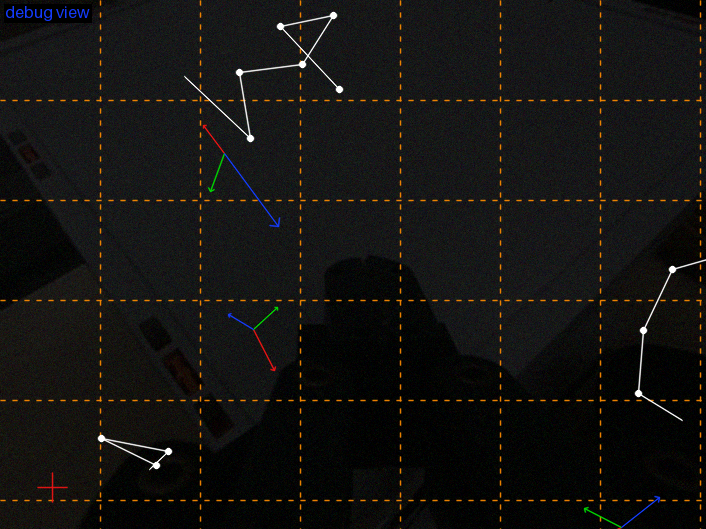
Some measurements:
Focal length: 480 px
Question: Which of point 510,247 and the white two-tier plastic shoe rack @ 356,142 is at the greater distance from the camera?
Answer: the white two-tier plastic shoe rack @ 356,142

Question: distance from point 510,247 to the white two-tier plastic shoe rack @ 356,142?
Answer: 6.4 centimeters

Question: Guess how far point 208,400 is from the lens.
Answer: 10.2 centimeters

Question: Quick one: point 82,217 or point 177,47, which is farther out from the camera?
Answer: point 177,47

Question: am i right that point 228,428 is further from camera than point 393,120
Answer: no

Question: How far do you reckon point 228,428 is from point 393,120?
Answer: 11.8 centimeters

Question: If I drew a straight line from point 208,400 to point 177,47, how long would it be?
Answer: 17.2 centimeters

